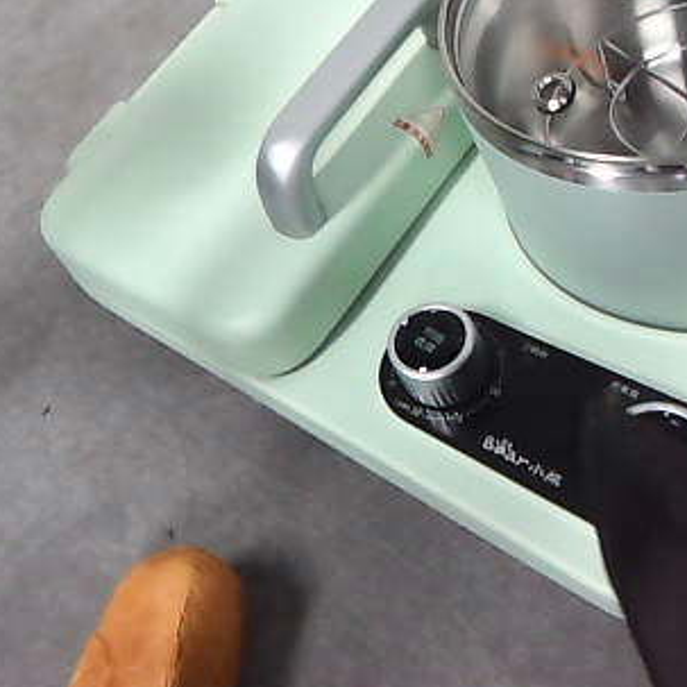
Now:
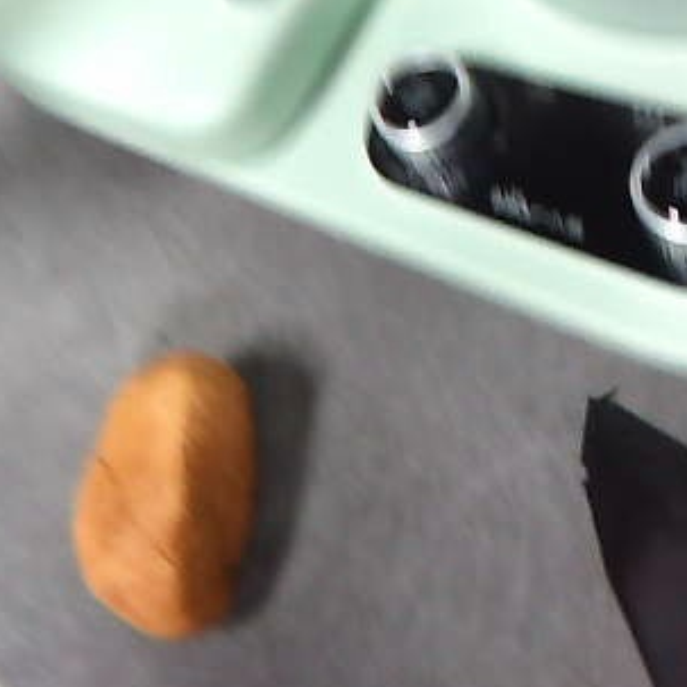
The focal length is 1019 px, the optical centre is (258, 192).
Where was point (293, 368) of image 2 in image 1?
[287, 582]
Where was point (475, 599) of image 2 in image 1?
out of view
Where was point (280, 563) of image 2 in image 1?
out of view
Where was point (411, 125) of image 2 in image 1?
[422, 367]
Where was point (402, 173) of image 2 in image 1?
[409, 409]
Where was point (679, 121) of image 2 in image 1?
[649, 397]
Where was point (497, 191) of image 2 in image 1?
[490, 439]
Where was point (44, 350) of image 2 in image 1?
[53, 525]
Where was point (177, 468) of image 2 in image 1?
[171, 654]
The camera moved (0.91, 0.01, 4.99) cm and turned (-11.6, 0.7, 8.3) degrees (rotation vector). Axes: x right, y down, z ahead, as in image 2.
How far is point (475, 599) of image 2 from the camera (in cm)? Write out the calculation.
In image 1: out of view, so can't triangulate
Depth ≈ 32.0 cm
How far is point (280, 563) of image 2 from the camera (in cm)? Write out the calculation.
In image 1: out of view, so can't triangulate
Depth ≈ 35.5 cm
